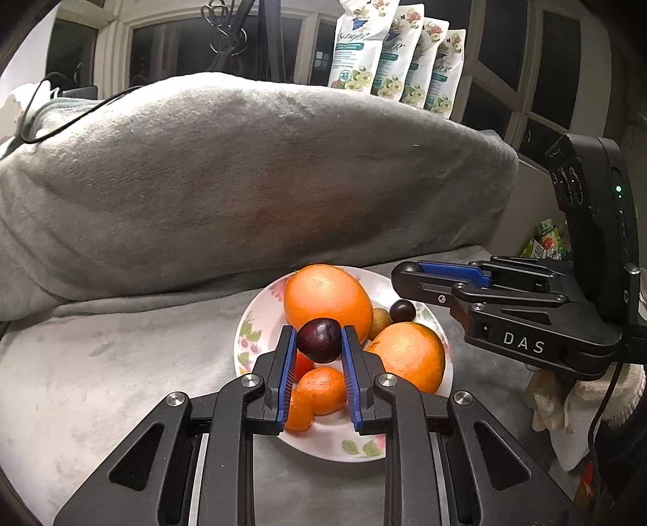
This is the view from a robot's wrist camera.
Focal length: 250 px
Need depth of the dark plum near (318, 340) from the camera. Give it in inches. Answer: 4 in, roughly.
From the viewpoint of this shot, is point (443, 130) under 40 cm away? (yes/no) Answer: yes
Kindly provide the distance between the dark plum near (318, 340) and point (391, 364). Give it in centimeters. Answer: About 5 cm.
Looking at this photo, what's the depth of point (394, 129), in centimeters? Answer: Depth: 20 cm.
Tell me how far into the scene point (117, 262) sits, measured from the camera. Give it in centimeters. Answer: The camera is 17 cm from point (117, 262).
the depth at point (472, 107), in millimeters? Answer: It's 1029 mm away.
